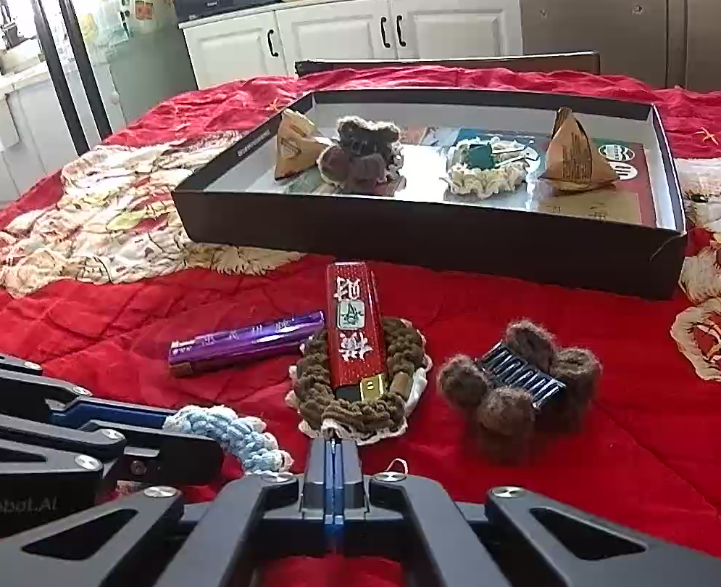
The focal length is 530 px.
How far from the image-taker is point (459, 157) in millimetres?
366

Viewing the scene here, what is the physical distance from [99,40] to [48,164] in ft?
3.003

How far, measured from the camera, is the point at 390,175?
0.383 meters

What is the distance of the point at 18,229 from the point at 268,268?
314 mm

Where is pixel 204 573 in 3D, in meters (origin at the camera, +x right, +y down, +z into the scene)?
(-0.019, 0.035, 0.060)

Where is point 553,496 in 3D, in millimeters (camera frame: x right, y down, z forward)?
(70, 72, 175)

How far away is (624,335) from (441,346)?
8.9cm

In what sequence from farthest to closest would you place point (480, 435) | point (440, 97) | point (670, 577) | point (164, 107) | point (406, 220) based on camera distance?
point (164, 107)
point (440, 97)
point (406, 220)
point (480, 435)
point (670, 577)

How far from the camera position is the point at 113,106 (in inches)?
78.21

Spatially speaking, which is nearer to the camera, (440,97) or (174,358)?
(174,358)

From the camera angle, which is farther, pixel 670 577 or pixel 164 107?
pixel 164 107

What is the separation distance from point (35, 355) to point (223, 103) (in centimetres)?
44.9

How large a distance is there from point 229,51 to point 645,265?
2072mm

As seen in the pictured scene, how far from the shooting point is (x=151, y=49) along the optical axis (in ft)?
6.700

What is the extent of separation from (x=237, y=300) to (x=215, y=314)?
1.6cm

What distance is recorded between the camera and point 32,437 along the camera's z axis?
12.1cm

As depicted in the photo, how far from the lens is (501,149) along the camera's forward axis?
0.368 metres

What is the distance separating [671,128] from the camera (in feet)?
1.389

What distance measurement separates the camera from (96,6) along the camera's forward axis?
175.6 centimetres

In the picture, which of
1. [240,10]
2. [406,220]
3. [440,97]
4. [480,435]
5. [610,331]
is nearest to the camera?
[480,435]

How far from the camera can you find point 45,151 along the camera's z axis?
239.8 centimetres

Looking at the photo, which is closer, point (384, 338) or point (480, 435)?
point (480, 435)

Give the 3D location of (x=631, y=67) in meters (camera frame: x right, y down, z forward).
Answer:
(0.703, -0.587, 1.184)
